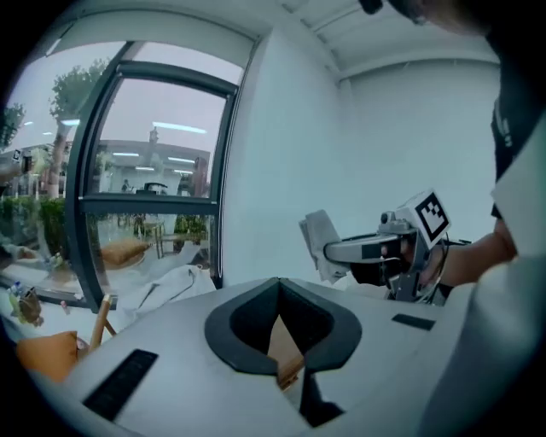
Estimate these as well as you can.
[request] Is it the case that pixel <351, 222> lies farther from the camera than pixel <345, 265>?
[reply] yes
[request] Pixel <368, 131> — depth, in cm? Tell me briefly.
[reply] Looks like 93.4 cm.
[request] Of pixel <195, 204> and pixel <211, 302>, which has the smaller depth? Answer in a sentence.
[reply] The closer one is pixel <211, 302>.
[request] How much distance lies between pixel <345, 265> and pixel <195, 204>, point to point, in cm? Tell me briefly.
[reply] Looks like 77.3 cm.
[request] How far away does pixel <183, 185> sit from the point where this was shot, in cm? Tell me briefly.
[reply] 64.5 cm, roughly.
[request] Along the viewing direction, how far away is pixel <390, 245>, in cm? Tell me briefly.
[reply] 13.7 cm or so.
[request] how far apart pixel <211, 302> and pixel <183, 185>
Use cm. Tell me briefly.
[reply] 79.8 cm
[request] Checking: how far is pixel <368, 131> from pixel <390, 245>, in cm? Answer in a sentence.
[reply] They're about 139.3 cm apart.
